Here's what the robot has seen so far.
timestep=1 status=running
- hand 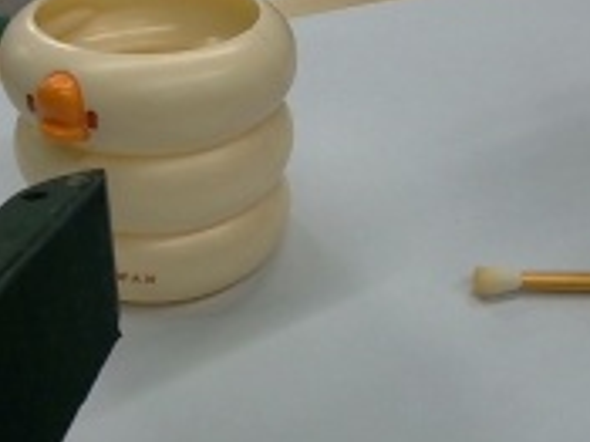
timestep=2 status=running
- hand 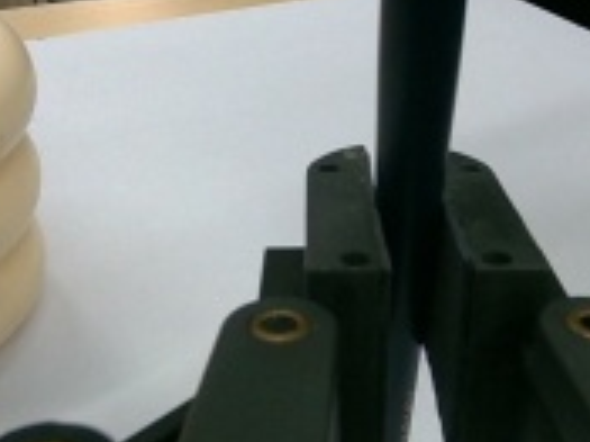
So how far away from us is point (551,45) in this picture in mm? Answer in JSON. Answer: {"estimate_mm": 538}
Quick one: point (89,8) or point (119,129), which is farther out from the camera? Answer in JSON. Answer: {"estimate": "point (89,8)"}
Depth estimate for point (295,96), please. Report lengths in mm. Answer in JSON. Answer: {"estimate_mm": 412}
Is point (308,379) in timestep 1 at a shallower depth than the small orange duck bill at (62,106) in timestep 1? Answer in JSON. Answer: {"estimate": false}
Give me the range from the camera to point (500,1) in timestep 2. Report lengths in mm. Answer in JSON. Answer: {"estimate_mm": 608}
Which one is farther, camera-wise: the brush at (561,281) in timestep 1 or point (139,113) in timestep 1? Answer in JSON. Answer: {"estimate": "brush at (561,281) in timestep 1"}
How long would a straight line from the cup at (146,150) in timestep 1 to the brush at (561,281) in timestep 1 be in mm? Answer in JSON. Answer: {"estimate_mm": 167}
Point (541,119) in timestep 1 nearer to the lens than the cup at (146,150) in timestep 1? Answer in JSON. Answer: {"estimate": false}
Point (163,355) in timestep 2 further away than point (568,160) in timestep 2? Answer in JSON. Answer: {"estimate": false}
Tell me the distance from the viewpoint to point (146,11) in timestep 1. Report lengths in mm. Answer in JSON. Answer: {"estimate_mm": 290}
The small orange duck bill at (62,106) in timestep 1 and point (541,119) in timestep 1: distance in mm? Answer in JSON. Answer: {"estimate_mm": 284}
